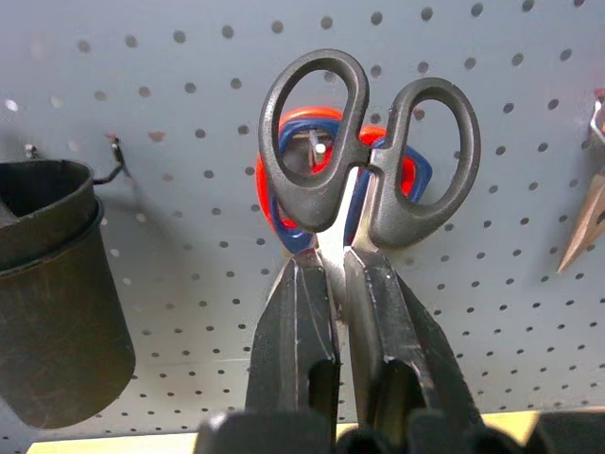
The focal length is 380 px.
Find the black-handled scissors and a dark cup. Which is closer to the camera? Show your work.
Black-handled scissors: at (369, 152), depth ≈ 10.1 cm
Dark cup: at (47, 313), depth ≈ 15.3 cm
Depths: 10.1 < 15.3
Closer: black-handled scissors
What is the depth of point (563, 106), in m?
0.197
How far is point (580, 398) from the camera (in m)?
0.324
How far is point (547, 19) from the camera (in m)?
0.176
